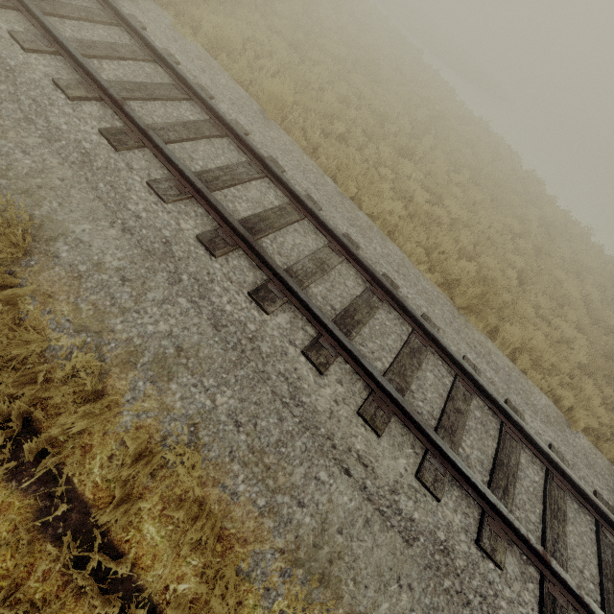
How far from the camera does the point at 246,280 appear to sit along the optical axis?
3.97 m

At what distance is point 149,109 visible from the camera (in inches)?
189

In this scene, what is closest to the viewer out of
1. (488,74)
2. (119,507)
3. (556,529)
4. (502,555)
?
(119,507)

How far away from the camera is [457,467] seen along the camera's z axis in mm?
3752

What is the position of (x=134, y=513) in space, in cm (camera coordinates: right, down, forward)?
(-150, 180, 267)

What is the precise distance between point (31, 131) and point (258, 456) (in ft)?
15.5

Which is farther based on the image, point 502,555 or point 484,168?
point 484,168

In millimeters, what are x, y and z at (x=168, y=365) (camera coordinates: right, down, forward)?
(-1417, 593, 3139)

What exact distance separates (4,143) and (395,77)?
51.8ft

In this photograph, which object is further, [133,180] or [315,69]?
[315,69]

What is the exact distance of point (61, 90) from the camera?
4.14 meters

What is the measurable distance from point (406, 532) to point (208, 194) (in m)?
4.71

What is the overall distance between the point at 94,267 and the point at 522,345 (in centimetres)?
834

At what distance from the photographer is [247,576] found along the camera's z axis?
2.78m

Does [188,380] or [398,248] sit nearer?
[188,380]

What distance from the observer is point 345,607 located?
2.80 meters

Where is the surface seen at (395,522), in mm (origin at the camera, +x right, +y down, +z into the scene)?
(972, 2358, 3361)

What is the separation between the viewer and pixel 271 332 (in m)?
3.74

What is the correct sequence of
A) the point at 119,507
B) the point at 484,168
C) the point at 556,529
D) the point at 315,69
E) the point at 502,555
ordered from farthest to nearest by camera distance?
the point at 484,168 → the point at 315,69 → the point at 556,529 → the point at 502,555 → the point at 119,507

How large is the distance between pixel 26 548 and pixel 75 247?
268 cm

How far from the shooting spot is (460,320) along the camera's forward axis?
618cm
